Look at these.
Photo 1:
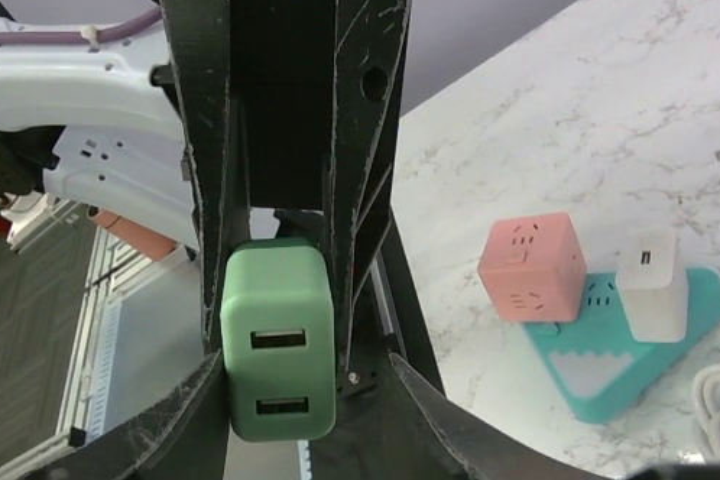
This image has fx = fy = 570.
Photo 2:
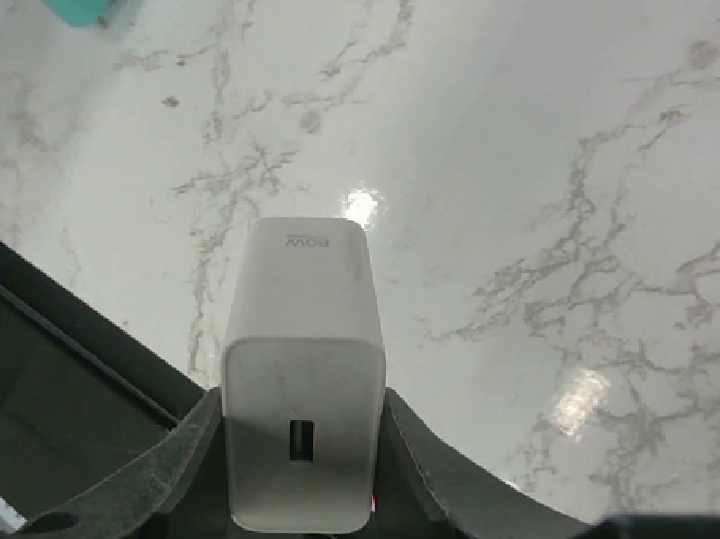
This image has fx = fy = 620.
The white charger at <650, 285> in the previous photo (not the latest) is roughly 4.3 cm across.
